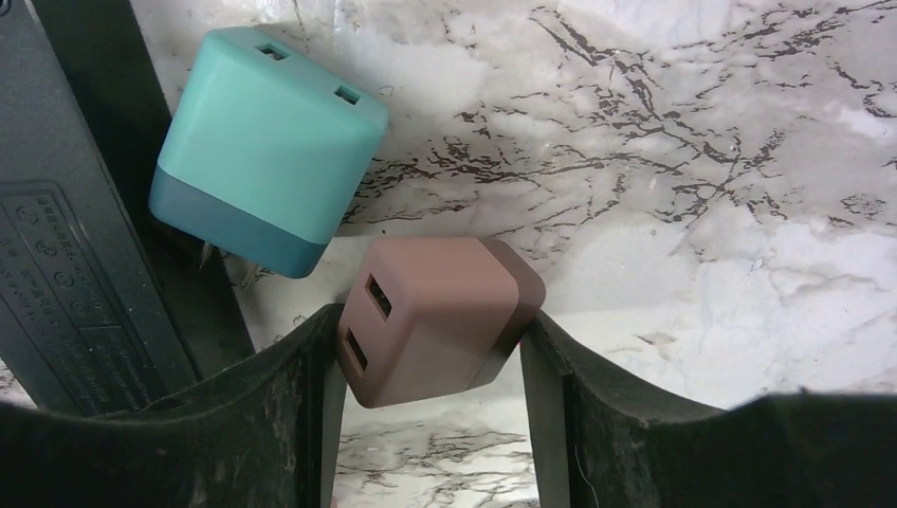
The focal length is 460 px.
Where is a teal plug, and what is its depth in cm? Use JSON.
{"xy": [278, 129], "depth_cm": 9.7}
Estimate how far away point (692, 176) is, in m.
0.132
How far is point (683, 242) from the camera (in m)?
0.144
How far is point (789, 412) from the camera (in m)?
0.033
